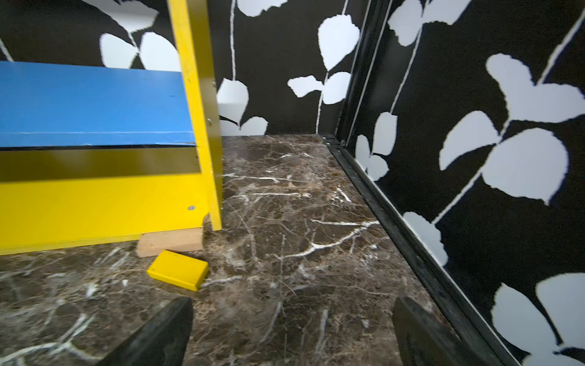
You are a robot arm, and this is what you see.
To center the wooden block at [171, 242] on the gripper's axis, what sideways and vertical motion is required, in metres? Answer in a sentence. To center the wooden block at [171, 242] on the tool axis, the gripper moves 0.152 metres to the left and 0.086 metres down.
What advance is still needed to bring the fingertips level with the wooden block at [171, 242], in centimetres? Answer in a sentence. The remaining forward travel before the fingers are even with the wooden block at [171, 242] is 14.0 centimetres.
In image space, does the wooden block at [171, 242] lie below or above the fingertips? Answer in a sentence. In the image, the wooden block at [171, 242] is above the fingertips.
